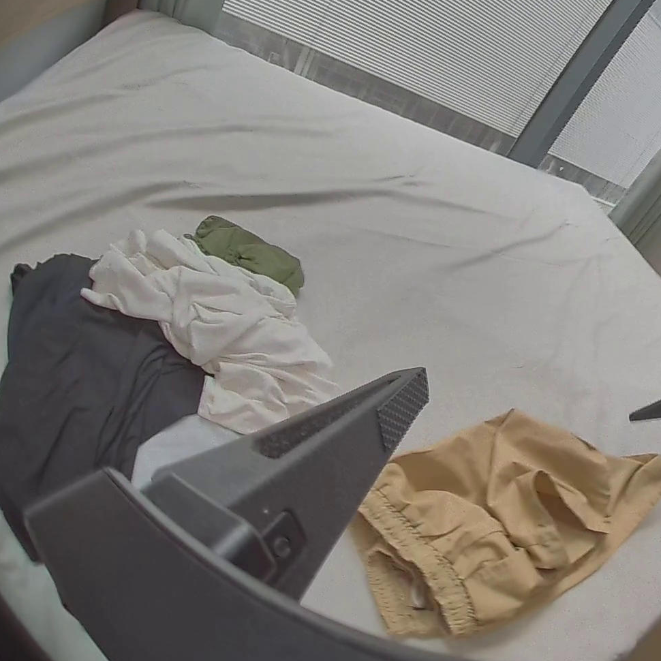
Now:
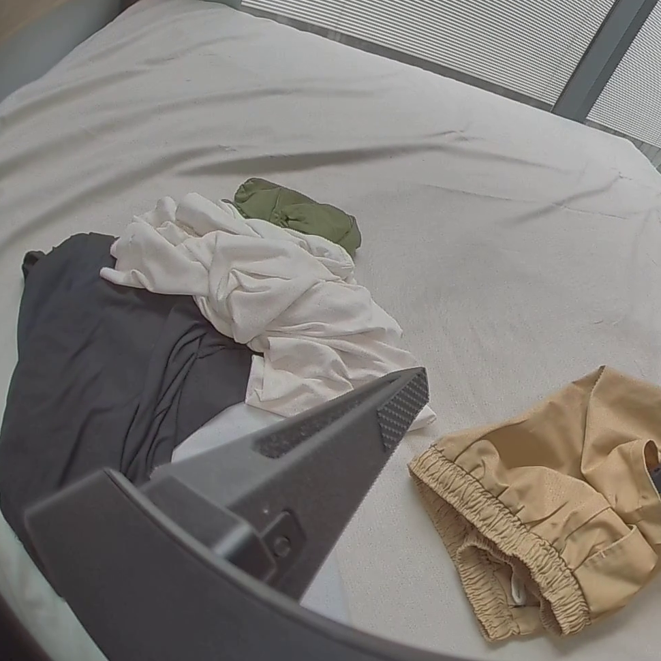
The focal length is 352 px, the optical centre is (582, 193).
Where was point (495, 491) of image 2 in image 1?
[399, 506]
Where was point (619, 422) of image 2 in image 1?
[524, 460]
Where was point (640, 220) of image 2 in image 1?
[579, 268]
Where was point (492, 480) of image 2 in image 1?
[397, 497]
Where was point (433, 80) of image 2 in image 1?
[391, 121]
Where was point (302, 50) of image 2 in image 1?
[268, 85]
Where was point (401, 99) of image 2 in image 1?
[356, 141]
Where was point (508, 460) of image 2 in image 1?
[416, 483]
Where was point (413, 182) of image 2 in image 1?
[357, 227]
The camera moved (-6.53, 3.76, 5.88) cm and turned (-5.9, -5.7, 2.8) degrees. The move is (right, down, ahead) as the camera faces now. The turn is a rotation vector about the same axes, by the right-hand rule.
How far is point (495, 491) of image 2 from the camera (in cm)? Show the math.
Same point in image 1: (399, 506)
Lens distortion: too large to triangulate
Depth ~ 22.6 cm
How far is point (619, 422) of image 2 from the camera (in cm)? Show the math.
Same point in image 1: (524, 460)
Lens distortion: too large to triangulate
Depth ~ 37.0 cm
